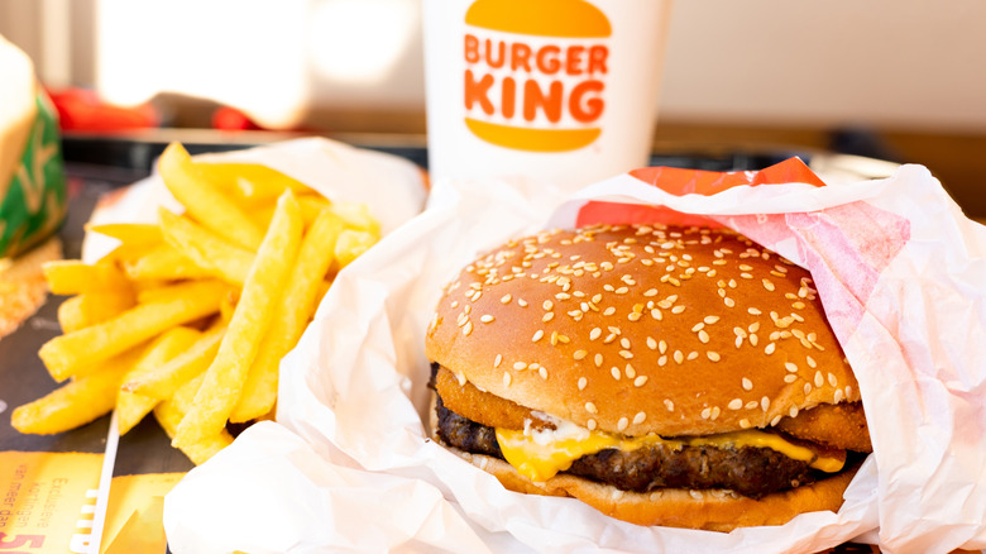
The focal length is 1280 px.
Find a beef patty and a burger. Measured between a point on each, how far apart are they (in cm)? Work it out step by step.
Beef patty: at (652, 464), depth ≈ 32.2 cm
Burger: at (650, 377), depth ≈ 31.9 cm
Gap in the image plane ≈ 2.2 cm
Depth gap = 32.2 − 31.9 = 0.3 cm
Total distance = √(gap in the image plane² + depth gap²) = √(2.2² + 0.3²) = 2.2 cm
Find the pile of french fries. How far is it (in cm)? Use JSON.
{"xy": [194, 305], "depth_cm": 38.3}
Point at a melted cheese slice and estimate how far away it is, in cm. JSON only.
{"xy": [585, 442], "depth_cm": 32.5}
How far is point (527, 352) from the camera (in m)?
0.328
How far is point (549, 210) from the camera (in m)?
0.418
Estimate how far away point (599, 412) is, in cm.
31.8
